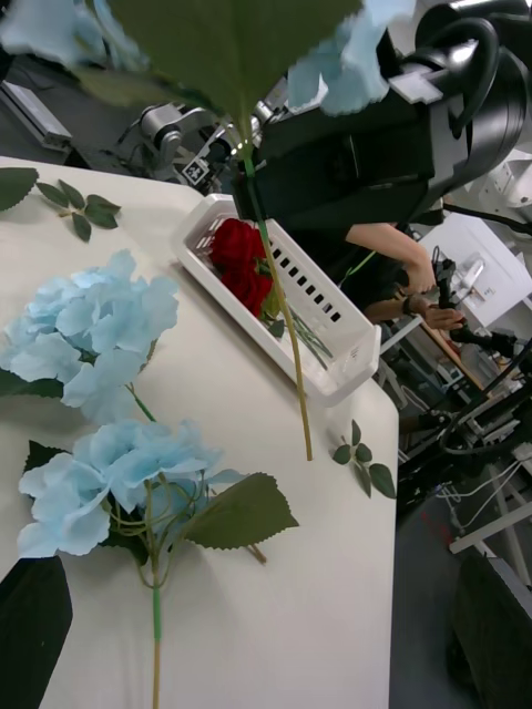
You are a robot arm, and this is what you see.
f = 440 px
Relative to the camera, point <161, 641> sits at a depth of 29.2 centimeters.
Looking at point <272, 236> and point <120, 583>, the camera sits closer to point <120, 583>.
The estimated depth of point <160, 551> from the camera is 31.5 centimeters.
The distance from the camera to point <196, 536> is 35.8 centimeters.
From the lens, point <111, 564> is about 30.2 centimeters away.
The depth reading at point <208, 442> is 46.4 centimeters.
